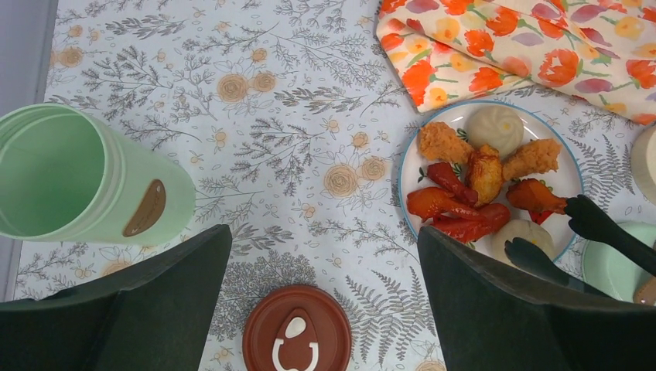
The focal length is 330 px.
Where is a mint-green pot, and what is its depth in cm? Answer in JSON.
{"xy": [70, 185], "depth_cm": 33.4}
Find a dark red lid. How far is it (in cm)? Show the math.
Pixel: (296, 340)
Edge pixels: (244, 327), (350, 327)
Size in the image = 350 - 244 = 106 px
Actual size: about 11.0 cm
Distance = focal length * actual size / size in the image = 330 * 11.0 / 106 = 34.2 cm
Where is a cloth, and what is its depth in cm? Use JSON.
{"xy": [541, 39], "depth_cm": 37.1}
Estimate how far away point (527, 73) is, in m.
0.392
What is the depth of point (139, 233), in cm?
31.1
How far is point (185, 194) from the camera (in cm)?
36.7
